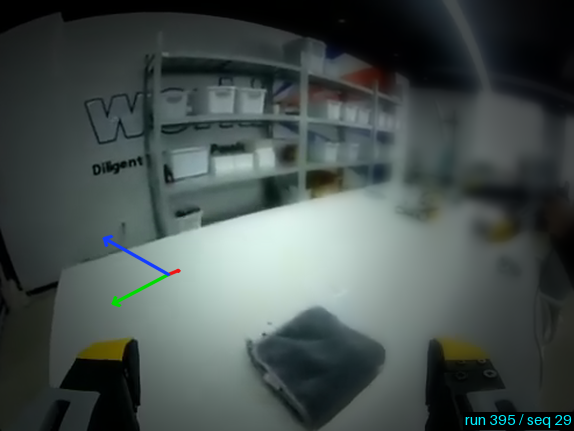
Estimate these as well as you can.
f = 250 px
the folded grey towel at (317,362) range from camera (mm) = 323
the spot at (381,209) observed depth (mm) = 1234
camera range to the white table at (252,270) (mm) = 672
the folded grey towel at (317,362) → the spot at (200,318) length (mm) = 284
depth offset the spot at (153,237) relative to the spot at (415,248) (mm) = 1563
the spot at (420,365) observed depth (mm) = 355
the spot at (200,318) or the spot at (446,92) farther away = spot at (446,92)
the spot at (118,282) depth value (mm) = 571
